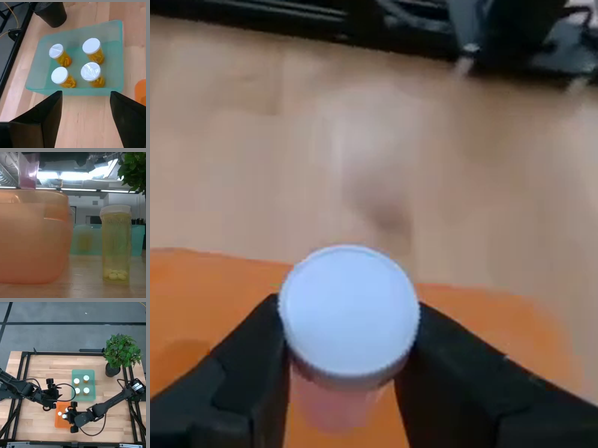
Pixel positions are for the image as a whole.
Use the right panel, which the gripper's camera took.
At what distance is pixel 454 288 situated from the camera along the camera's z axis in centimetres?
21.6

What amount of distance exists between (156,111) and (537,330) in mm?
280

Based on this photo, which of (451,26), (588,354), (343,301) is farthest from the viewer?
(451,26)

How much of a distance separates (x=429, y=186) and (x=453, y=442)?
0.286m

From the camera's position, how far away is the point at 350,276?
3.57 inches

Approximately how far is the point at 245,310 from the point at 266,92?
21.1 centimetres

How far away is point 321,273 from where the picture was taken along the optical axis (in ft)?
0.298

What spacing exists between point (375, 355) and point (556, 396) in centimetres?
2.8

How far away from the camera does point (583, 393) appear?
278mm

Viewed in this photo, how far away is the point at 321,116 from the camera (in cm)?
37.1

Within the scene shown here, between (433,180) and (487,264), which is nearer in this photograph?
(487,264)

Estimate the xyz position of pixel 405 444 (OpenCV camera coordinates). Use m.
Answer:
(0.014, 0.104, 0.230)

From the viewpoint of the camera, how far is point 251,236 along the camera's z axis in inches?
11.14

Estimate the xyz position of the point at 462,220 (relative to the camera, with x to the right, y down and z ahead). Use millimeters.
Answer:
(57, -2, 338)

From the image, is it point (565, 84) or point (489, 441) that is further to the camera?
point (565, 84)

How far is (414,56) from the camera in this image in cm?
46.1

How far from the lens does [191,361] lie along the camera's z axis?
226 mm
